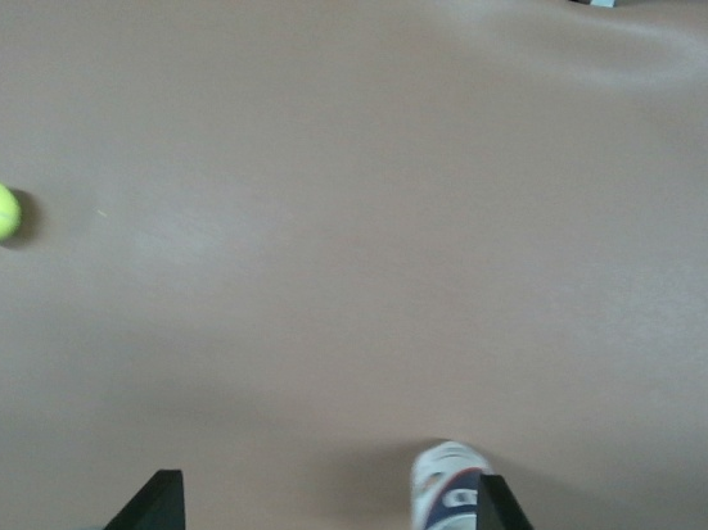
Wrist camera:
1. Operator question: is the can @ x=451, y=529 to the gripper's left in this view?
Nope.
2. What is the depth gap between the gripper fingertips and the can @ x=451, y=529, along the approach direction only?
That'd be 138 mm.
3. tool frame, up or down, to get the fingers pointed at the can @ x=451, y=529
It's down in the gripper's frame.
